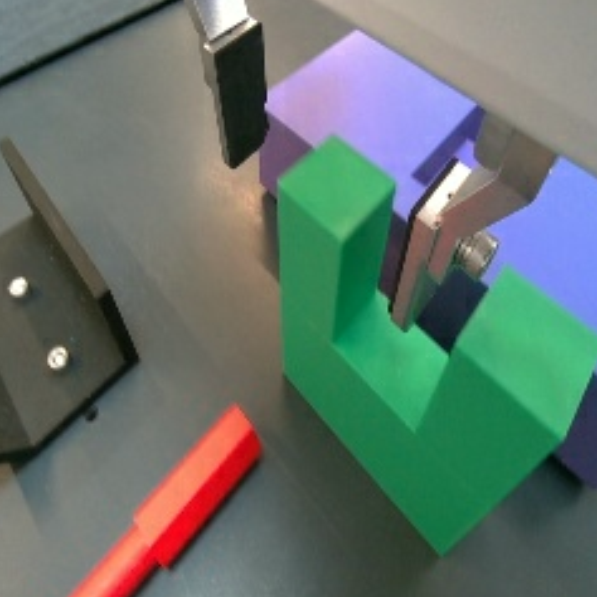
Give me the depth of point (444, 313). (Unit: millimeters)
202 millimetres.
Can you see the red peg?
Yes.
